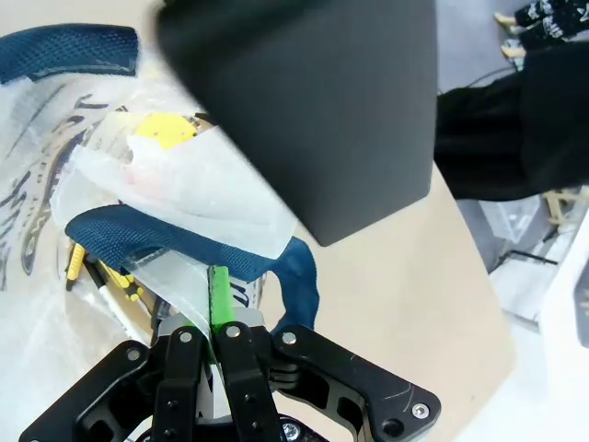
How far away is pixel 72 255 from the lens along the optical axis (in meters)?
0.289

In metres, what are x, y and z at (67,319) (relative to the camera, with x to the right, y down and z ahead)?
(-0.242, 0.097, 0.289)

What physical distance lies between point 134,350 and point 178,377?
22 mm

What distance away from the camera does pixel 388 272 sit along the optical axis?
39.9cm

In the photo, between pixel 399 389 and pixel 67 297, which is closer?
pixel 399 389

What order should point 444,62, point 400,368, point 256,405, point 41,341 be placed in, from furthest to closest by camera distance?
point 444,62 → point 400,368 → point 41,341 → point 256,405

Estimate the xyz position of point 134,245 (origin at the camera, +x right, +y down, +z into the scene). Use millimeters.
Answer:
(-76, 8, 147)

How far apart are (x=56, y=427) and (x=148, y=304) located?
0.802ft

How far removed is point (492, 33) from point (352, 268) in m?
1.883

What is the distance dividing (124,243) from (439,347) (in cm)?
43.3

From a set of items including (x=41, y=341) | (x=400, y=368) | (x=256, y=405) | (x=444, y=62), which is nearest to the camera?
(x=256, y=405)

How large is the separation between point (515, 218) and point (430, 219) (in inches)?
57.07

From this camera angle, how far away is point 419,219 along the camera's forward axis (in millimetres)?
401

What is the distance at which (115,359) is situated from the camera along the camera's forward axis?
3.53 inches

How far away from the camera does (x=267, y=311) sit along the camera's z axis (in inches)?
14.57

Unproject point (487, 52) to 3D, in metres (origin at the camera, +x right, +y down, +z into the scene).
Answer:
(1.047, -0.956, 1.432)

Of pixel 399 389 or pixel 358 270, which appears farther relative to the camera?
pixel 358 270

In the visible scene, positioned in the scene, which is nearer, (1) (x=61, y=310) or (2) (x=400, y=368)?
(1) (x=61, y=310)

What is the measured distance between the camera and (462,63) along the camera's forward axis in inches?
55.28

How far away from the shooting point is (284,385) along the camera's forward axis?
10.6 cm

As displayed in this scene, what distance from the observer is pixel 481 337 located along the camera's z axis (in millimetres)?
442

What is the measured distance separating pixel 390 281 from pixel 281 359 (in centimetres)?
32.4

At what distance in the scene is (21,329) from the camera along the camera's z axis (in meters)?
0.268
